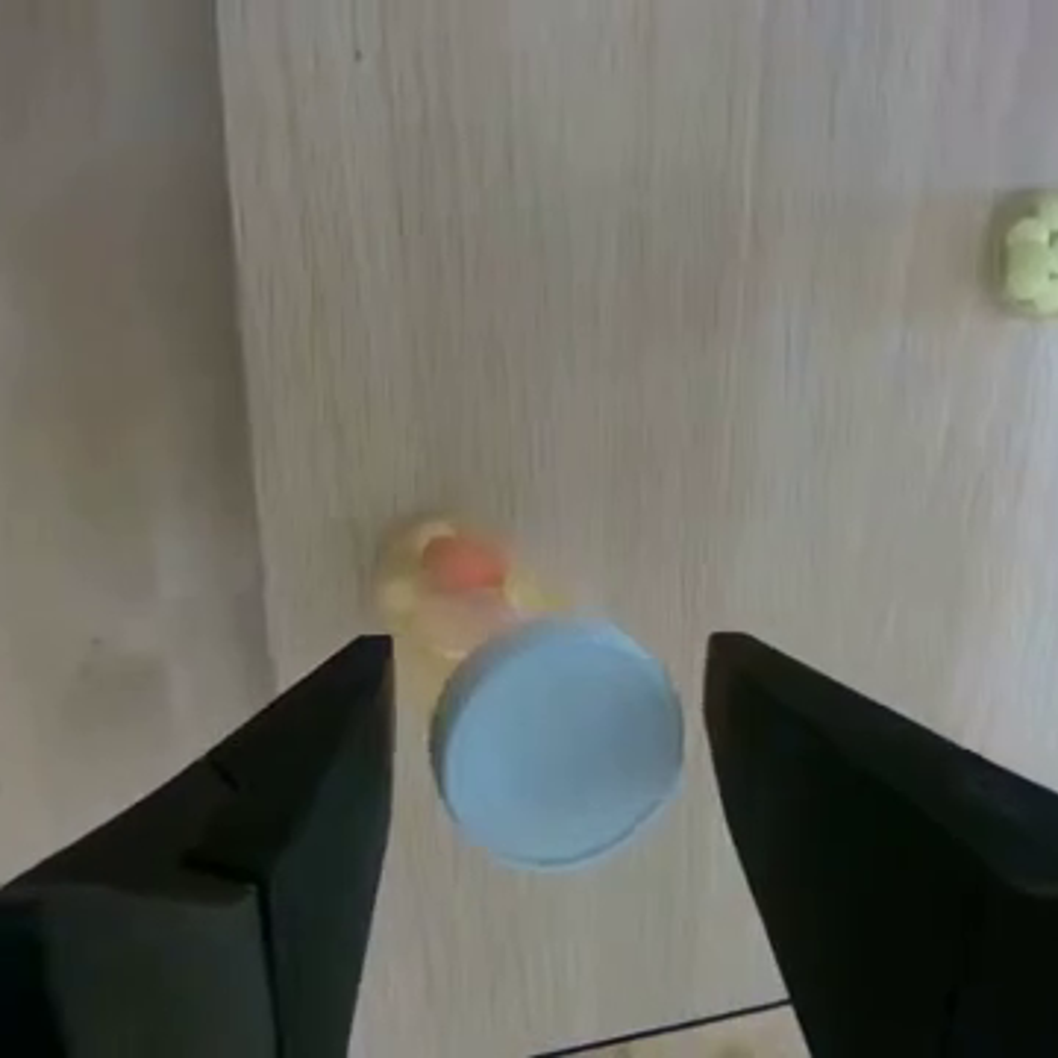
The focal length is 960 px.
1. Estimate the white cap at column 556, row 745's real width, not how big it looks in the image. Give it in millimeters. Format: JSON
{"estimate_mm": 26}
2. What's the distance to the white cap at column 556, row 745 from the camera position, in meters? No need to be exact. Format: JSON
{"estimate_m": 0.10}
